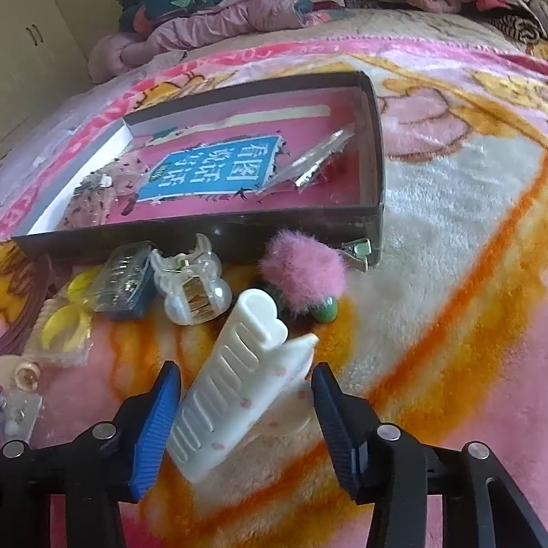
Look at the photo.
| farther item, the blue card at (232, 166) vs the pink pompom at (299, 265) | The blue card. |
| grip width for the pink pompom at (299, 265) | 3.6 cm. |
